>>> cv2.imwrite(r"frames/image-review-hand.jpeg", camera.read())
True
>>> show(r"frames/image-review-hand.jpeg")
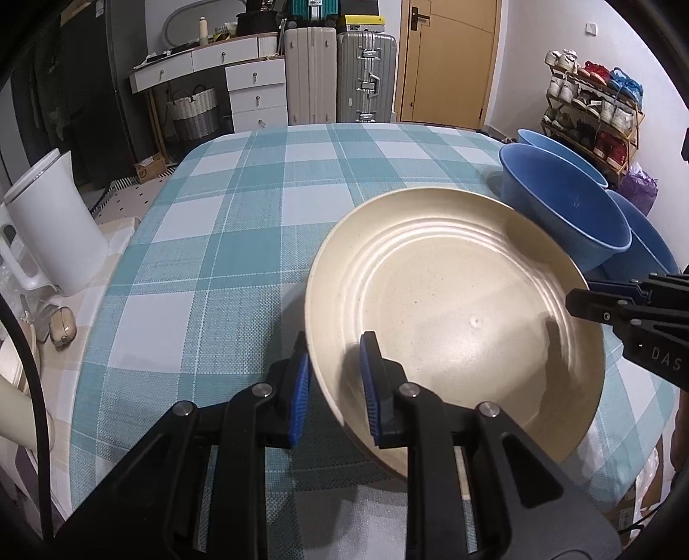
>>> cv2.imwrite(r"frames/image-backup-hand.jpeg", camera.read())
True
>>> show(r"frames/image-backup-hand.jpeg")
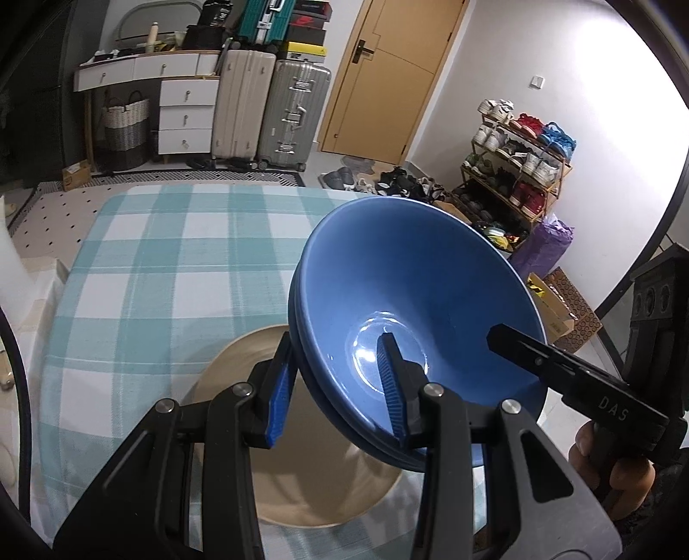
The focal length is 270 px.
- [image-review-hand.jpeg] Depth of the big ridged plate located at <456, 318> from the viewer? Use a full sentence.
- The big ridged plate located at <456, 318> is at a depth of 17.0 centimeters.
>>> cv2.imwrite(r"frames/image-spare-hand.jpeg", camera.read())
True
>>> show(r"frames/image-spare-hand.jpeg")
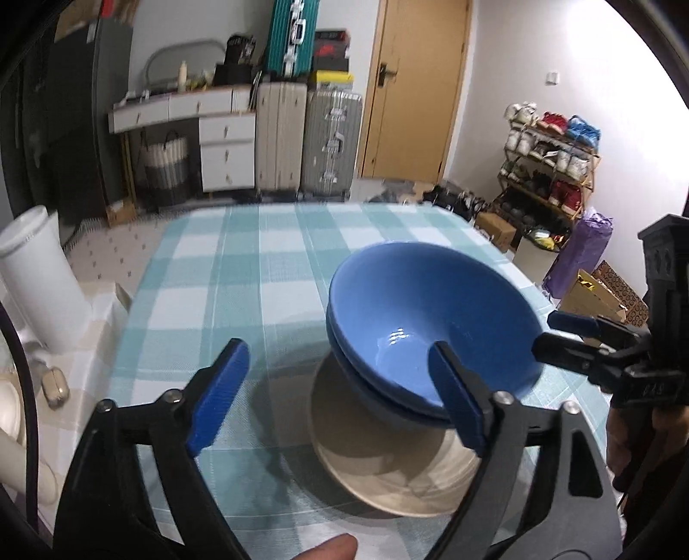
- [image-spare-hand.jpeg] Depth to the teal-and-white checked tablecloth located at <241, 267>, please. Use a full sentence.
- Measured from the camera, the teal-and-white checked tablecloth located at <241, 267> is 42.6 centimeters away.
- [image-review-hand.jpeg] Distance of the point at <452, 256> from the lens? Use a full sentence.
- Relative to the camera, the point at <452, 256> sits at a depth of 19.5 centimeters.
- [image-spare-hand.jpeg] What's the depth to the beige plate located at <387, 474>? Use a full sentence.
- From the lens, the beige plate located at <387, 474> is about 19.4 centimeters away.
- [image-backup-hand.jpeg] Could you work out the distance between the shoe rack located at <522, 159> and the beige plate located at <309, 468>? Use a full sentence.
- The direct distance between the shoe rack located at <522, 159> and the beige plate located at <309, 468> works out to 208.7 centimeters.
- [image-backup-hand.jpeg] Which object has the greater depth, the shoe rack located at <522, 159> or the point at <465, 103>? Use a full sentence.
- Of the shoe rack located at <522, 159> and the point at <465, 103>, the one with the larger depth is the point at <465, 103>.
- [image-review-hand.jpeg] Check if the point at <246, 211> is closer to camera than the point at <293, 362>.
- no
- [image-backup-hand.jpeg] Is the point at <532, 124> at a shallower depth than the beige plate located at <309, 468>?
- no
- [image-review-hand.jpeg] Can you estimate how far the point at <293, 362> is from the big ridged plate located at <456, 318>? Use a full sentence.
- The direct distance between the big ridged plate located at <456, 318> and the point at <293, 362> works out to 12.5 centimeters.
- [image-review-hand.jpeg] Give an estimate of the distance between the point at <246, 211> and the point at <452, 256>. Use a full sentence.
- distance from the point at <246, 211> to the point at <452, 256> is roughly 24.9 centimeters
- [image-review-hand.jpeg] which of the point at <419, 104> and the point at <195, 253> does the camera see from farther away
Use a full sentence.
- Checking the point at <419, 104> against the point at <195, 253>, the farther from the camera turns out to be the point at <419, 104>.
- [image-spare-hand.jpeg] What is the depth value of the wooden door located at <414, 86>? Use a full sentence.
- The wooden door located at <414, 86> is at a depth of 223.3 centimeters.
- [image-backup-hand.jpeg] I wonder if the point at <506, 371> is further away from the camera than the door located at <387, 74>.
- no
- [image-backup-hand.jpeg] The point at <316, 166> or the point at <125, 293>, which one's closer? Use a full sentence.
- Of the point at <125, 293> and the point at <316, 166>, the one in front from the camera's view is the point at <125, 293>.
